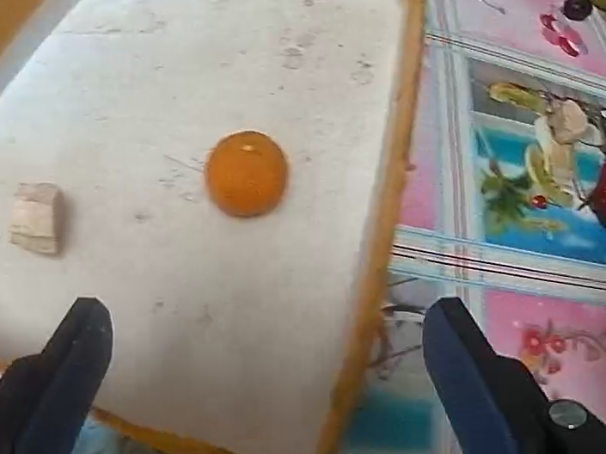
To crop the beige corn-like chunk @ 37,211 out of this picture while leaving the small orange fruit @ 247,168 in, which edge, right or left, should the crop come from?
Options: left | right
left

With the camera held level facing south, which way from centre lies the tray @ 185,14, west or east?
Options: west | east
east

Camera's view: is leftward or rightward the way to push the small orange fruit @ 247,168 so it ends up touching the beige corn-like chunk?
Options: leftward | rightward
leftward

